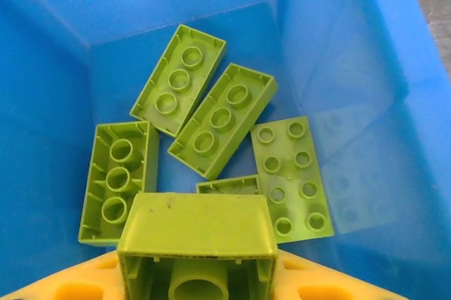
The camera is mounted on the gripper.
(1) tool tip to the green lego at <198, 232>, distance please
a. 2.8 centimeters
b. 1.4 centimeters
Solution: a
